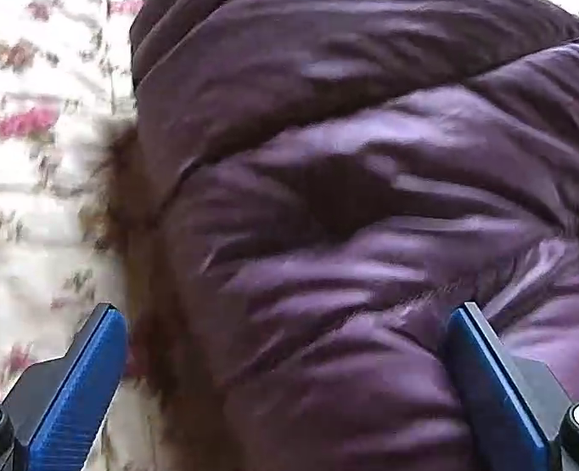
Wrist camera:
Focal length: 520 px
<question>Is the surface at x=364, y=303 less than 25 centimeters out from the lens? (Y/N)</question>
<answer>Y.</answer>
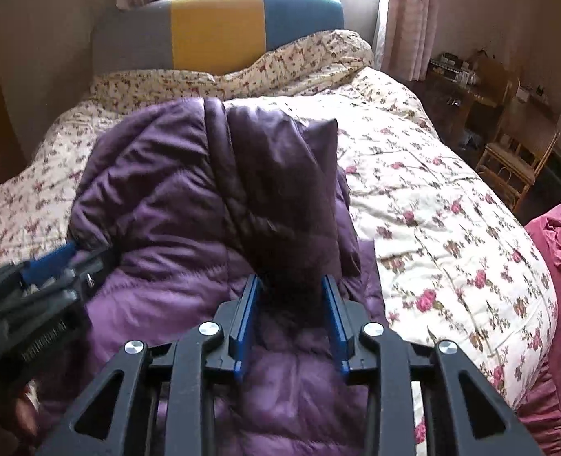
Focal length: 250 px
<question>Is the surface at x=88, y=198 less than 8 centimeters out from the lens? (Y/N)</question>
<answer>N.</answer>
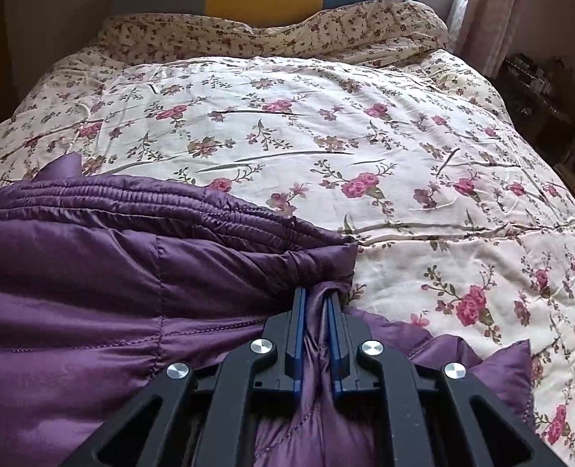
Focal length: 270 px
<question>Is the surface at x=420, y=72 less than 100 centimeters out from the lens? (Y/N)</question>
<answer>Y.</answer>
